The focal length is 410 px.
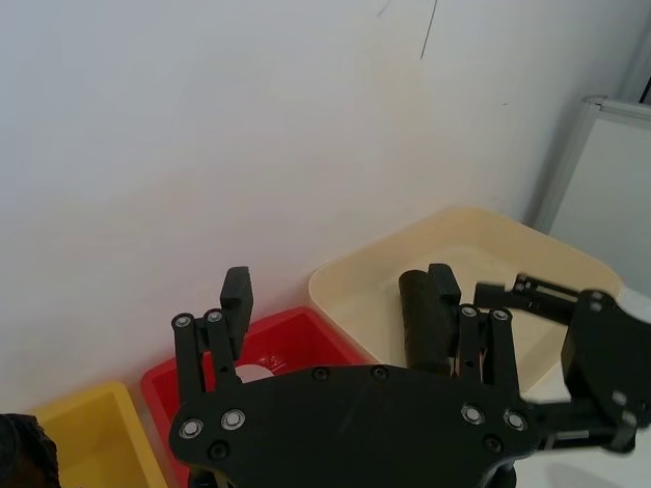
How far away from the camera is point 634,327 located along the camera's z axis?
0.201 metres

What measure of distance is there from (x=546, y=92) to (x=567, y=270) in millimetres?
305

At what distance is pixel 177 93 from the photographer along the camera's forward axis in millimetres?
297

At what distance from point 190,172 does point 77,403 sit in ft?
0.699

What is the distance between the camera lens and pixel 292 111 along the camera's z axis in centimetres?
37.3

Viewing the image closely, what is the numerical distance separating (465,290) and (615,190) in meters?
0.355

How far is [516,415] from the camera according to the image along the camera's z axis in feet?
0.340

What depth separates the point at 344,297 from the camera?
1.851 ft

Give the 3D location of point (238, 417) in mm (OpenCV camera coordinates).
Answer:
(-22, 45, 105)

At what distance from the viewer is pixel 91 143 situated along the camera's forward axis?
10.79 inches

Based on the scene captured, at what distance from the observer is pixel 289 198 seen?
422 millimetres

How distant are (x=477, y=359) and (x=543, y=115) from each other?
70.1 cm

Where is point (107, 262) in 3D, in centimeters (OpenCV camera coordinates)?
(-17.0, 1.4, 31.8)

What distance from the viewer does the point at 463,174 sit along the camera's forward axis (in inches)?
24.59

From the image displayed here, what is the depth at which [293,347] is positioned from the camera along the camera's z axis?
44.7cm

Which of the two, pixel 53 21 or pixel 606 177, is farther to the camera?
pixel 606 177

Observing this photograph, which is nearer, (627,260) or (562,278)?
(562,278)

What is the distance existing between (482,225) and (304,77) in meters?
0.426

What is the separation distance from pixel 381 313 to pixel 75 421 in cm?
38.4

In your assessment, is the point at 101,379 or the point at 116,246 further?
the point at 101,379

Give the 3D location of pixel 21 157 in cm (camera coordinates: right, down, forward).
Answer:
(-18.8, -5.4, 25.0)

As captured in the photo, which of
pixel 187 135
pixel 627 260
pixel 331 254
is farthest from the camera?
pixel 627 260

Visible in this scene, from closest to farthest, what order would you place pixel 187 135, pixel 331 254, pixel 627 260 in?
pixel 187 135 < pixel 331 254 < pixel 627 260
